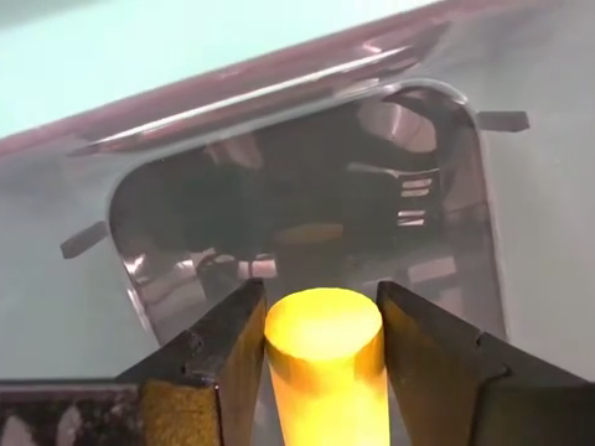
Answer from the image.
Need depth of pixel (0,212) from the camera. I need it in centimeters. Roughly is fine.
It's roughly 13 cm from the lens.
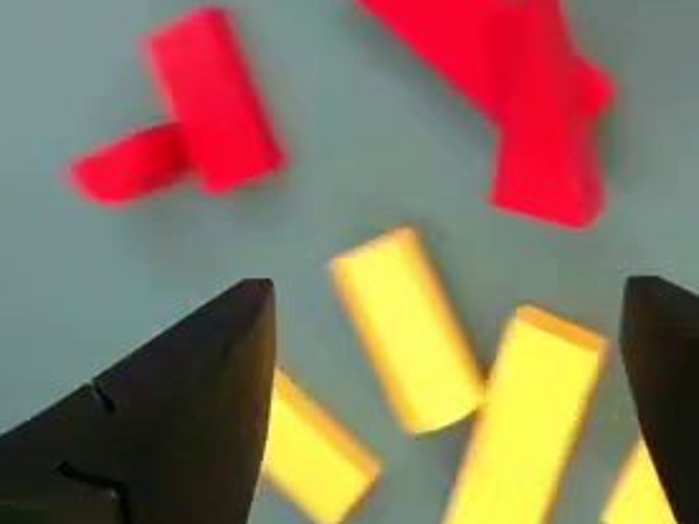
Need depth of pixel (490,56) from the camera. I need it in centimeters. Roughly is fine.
It's roughly 23 cm from the lens.
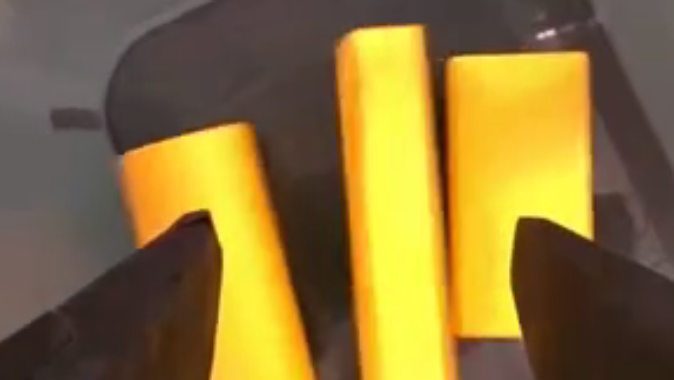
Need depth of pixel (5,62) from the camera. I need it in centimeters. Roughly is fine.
It's roughly 19 cm from the lens.
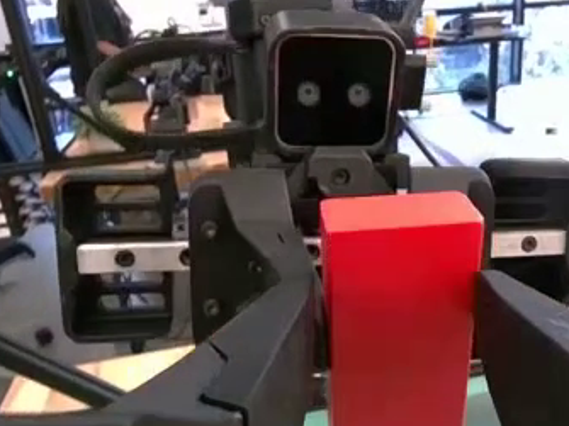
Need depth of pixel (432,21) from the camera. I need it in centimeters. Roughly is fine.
It's roughly 430 cm from the lens.
